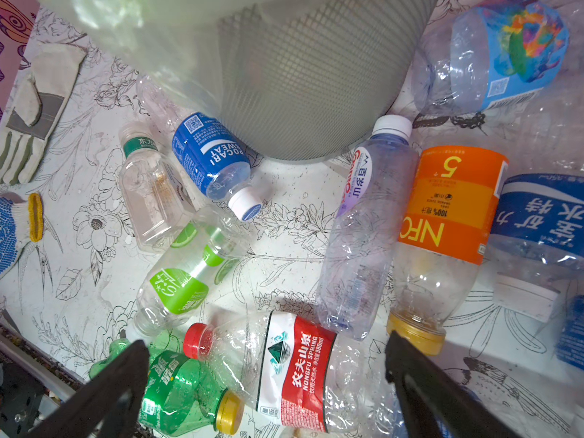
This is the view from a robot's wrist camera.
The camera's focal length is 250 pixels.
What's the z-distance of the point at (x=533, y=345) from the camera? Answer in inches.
8.8 inches
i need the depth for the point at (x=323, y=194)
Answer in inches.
10.9 inches
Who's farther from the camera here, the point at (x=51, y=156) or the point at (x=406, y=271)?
the point at (x=51, y=156)
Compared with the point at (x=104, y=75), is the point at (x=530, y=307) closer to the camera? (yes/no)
yes
